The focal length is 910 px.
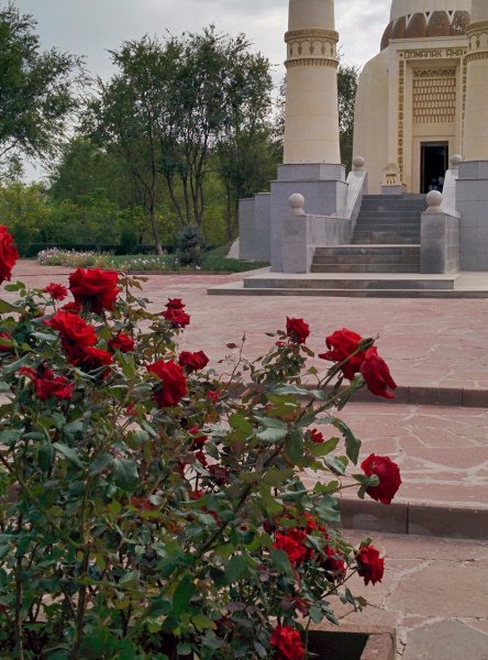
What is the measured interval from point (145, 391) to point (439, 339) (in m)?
8.14

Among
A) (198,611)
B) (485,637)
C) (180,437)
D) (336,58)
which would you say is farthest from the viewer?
(336,58)

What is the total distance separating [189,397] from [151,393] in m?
0.74

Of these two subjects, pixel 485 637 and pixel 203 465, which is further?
pixel 485 637

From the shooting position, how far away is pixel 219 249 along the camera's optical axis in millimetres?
32799

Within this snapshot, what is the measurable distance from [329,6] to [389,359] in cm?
1674

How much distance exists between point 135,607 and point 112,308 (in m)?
0.68

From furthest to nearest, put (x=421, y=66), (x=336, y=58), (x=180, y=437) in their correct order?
(x=421, y=66) → (x=336, y=58) → (x=180, y=437)

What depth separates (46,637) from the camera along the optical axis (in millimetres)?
2406

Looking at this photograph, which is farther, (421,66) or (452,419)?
(421,66)

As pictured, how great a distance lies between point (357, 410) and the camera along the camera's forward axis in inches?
275

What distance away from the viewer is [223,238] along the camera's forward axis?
43.0 meters

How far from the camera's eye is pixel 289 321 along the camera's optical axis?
2.58 metres

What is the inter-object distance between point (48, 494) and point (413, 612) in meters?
2.26

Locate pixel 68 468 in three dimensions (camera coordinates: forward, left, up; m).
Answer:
(1.80, 0.34, -0.27)

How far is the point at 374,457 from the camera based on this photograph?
223 centimetres

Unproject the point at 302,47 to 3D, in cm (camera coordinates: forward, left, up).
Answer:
(2289, -149, 717)

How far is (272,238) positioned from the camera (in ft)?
73.1

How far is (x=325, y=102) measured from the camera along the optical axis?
23.1m

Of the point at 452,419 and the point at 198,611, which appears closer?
the point at 198,611

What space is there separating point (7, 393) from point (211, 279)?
19.2m

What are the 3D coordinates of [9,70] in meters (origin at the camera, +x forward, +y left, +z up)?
(25.31, 6.49, 7.17)

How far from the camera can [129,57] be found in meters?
30.1
